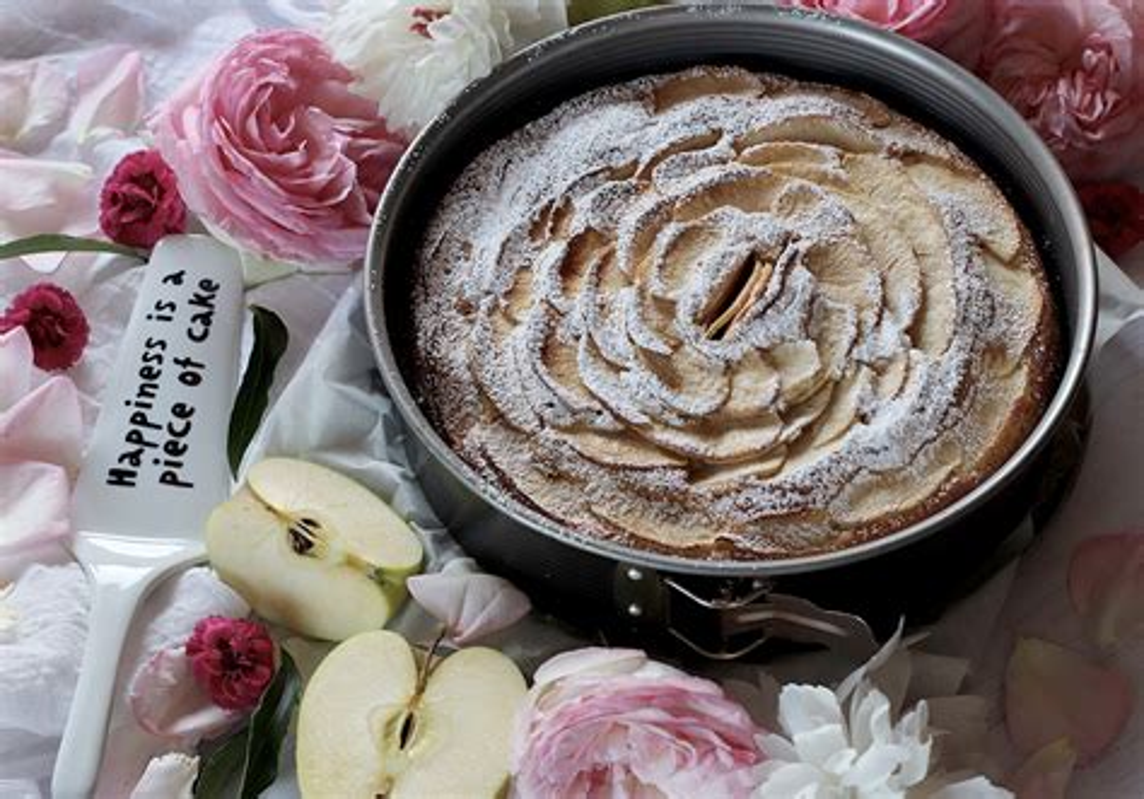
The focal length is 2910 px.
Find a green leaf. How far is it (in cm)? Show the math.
Location: (257, 382)
Opposite edges: (232, 471), (273, 312)
Apparent span = sqrt((273 - 232)^2 + (471 - 312)^2) = 164 px
Physical span: about 6.0 cm
Distance = focal length * physical span / apparent span = 2910 * 6.0 / 164 = 106.5 cm
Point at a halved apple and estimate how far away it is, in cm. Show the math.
Location: (312, 549)
Opposite edges: (216, 510), (404, 590)
Apparent span = sqrt((404 - 216)^2 + (590 - 510)^2) = 204 px
Physical span: about 6.9 cm
Distance = focal length * physical span / apparent span = 2910 * 6.9 / 204 = 98.4 cm
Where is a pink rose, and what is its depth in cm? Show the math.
Location: (281, 150)
Opposite edges: (201, 76), (368, 235)
Apparent span = sqrt((368 - 201)^2 + (235 - 76)^2) = 231 px
Physical span: about 8.3 cm
Distance = focal length * physical span / apparent span = 2910 * 8.3 / 231 = 104.6 cm
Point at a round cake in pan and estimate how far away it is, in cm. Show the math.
Location: (732, 319)
Opposite edges: (413, 300), (1055, 334)
Apparent span = sqrt((1055 - 413)^2 + (334 - 300)^2) = 643 px
Physical span: about 21.8 cm
Distance = focal length * physical span / apparent span = 2910 * 21.8 / 643 = 98.7 cm
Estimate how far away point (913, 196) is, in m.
1.007
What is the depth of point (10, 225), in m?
1.103
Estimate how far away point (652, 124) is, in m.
1.044
